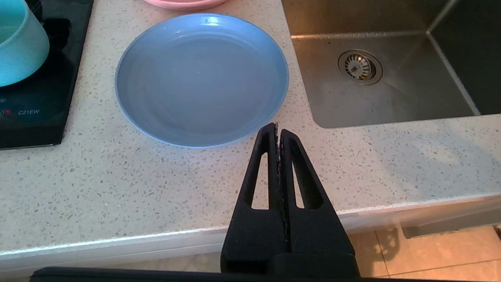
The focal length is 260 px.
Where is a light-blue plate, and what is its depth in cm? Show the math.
Pixel: (201, 78)
Endpoints: (114, 80), (288, 80)
Size in the image = 288 - 114 = 174 px
Real size ~ 19.2 cm
Distance = focal length * real size / size in the image = 260 * 19.2 / 174 = 28.7 cm
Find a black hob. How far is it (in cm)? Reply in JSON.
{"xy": [39, 114], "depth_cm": 26.6}
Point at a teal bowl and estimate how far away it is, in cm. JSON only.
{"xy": [19, 43], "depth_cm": 26.3}
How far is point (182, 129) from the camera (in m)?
0.267
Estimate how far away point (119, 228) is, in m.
0.229
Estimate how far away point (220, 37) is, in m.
0.336
